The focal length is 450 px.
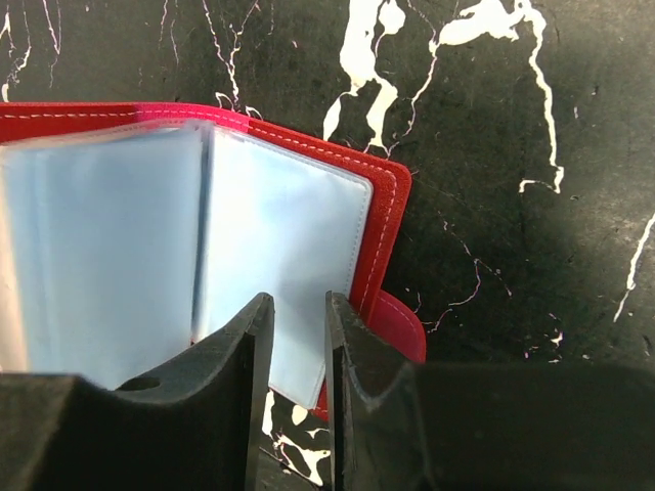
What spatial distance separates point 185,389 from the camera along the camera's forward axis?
0.069 meters

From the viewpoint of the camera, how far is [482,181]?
0.408 ft

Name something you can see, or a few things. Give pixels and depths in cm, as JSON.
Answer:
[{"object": "card holder", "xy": [141, 235], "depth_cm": 14.6}]

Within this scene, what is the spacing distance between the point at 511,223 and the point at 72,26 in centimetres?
17.9

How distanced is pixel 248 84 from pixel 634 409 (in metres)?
0.140

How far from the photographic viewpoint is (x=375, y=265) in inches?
5.64

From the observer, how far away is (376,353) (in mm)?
91

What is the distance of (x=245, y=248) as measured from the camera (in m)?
0.162

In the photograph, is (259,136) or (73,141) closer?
(73,141)

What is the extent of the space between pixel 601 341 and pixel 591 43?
7.8 cm

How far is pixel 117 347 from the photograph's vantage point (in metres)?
0.154

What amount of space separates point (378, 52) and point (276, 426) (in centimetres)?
15.6

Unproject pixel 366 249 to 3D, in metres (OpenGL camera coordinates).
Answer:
(0.013, -0.001, -0.142)

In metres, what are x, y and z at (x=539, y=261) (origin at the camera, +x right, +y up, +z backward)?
(0.059, -0.004, -0.125)

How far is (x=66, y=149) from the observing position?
0.117m

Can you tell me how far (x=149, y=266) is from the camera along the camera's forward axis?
0.506 ft

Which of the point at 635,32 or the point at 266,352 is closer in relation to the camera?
the point at 635,32

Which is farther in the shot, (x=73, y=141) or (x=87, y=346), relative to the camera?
(x=87, y=346)
